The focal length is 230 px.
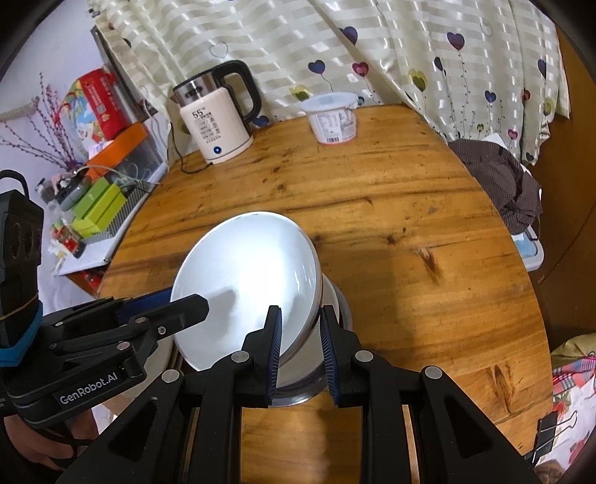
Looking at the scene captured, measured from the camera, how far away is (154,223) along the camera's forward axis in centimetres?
45.1

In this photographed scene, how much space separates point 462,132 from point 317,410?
90.4cm

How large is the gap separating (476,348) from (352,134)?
420mm

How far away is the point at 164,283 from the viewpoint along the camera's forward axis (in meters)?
0.32

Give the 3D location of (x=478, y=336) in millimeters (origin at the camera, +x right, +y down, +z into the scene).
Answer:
(171, 79, 156)

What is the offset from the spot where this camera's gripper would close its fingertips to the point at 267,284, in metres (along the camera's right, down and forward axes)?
(-0.024, -0.012, 0.048)

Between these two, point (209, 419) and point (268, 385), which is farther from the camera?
point (268, 385)

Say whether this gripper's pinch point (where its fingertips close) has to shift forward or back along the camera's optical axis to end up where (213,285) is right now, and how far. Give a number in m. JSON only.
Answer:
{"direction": "forward", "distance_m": 0.045}

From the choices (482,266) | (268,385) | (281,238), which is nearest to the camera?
(268,385)

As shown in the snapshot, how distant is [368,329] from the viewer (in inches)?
7.87

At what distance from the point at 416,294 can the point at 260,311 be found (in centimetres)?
15.1

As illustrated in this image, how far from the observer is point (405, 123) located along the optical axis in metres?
0.42

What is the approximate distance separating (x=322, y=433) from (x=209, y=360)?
118 millimetres

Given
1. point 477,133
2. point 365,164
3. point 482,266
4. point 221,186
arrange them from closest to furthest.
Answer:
1. point 482,266
2. point 365,164
3. point 221,186
4. point 477,133

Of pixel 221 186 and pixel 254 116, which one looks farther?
pixel 254 116

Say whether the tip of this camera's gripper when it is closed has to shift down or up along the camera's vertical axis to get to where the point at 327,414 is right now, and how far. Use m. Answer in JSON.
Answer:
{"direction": "down", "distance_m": 0.104}

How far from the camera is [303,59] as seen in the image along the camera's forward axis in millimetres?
470

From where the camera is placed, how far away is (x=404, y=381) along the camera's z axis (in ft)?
0.21

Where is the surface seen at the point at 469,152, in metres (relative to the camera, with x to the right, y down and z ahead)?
(0.534, -0.314, 0.513)

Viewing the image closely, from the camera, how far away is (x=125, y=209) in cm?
54.9

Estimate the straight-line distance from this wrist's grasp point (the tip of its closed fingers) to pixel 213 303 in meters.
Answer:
0.08

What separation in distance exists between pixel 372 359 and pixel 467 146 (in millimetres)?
762

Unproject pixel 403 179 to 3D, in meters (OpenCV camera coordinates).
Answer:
(0.160, -0.111, 0.307)

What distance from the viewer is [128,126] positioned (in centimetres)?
57.2

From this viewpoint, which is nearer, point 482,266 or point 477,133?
point 482,266

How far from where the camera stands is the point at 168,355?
0.667ft

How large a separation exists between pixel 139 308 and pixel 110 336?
0.06 m
